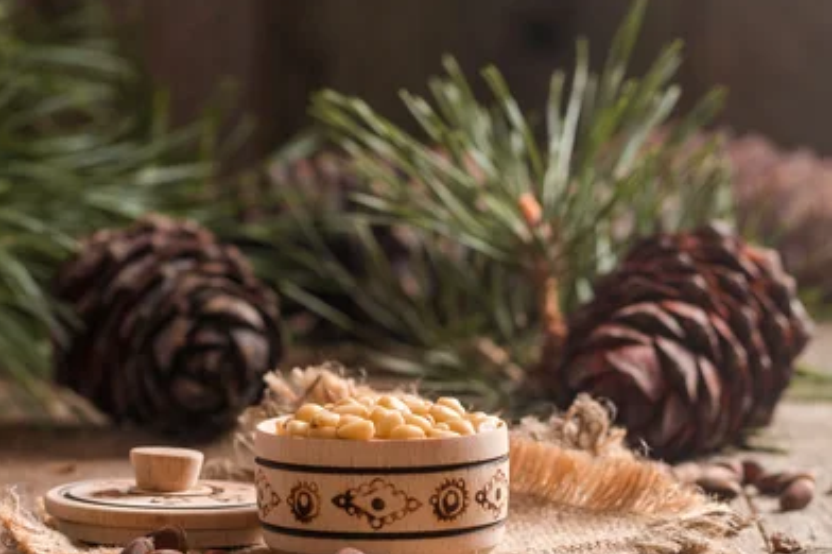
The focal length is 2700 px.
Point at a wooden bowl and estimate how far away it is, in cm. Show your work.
Pixel: (383, 495)
Endpoints: (257, 491), (508, 497)
Span in pixels = √((508 − 257)² + (497 − 491)²) = 251 px
Actual span ≈ 6.0 cm
Depth = focal length × actual span ÷ span in pixels = 2700 × 6.0 ÷ 251 = 64.5 cm
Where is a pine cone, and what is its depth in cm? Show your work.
Pixel: (688, 340)
Endpoints: (567, 395), (794, 283)
Span in pixels = √((794 − 567)² + (395 − 283)²) = 253 px
Actual span ≈ 7.5 cm
Depth = focal length × actual span ÷ span in pixels = 2700 × 7.5 ÷ 253 = 80.0 cm
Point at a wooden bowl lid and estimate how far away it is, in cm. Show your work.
Pixel: (158, 506)
Endpoints: (45, 501), (255, 506)
Span in pixels = √((255 − 45)² + (506 − 501)²) = 210 px
Actual span ≈ 5.3 cm
Depth = focal length × actual span ÷ span in pixels = 2700 × 5.3 ÷ 210 = 68.1 cm
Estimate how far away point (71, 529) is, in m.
0.69
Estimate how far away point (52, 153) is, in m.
1.02
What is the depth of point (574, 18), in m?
1.28
